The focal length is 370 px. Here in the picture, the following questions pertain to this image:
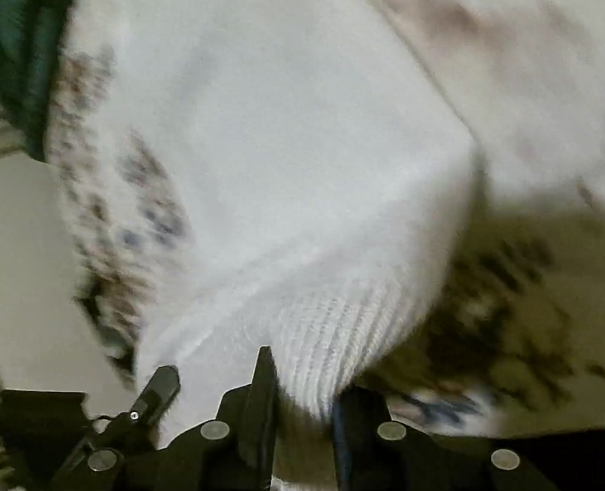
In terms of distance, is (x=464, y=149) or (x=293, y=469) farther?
(x=464, y=149)

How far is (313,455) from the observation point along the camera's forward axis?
0.311 ft

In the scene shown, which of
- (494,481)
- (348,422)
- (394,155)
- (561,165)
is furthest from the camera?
(394,155)

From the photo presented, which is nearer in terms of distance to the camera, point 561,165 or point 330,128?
point 561,165

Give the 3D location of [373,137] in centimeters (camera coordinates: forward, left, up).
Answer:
(19.6, -3.9, 6.0)

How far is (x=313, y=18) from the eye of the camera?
0.194 meters

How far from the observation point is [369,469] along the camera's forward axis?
0.068 metres

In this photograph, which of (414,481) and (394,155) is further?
(394,155)

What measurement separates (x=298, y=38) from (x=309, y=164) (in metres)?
0.083

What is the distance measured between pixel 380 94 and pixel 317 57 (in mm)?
49

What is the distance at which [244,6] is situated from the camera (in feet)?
0.748

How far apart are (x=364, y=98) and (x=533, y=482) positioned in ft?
0.622

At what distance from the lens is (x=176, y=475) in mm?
59

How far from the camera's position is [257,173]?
0.887 ft

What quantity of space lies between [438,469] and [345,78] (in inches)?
7.56

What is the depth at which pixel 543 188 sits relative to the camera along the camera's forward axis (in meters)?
0.150

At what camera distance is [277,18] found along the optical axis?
212 mm

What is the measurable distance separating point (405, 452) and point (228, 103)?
0.271 meters

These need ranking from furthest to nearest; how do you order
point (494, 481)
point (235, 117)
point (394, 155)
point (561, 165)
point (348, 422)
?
point (235, 117) > point (394, 155) > point (561, 165) > point (348, 422) > point (494, 481)

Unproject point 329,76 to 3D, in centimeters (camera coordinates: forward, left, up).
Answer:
(20.0, -1.6, 9.8)

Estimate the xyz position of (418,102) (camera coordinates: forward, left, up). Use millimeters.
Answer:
(173, -59, 74)

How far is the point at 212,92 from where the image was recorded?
0.938 feet

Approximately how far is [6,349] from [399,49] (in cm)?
153.6
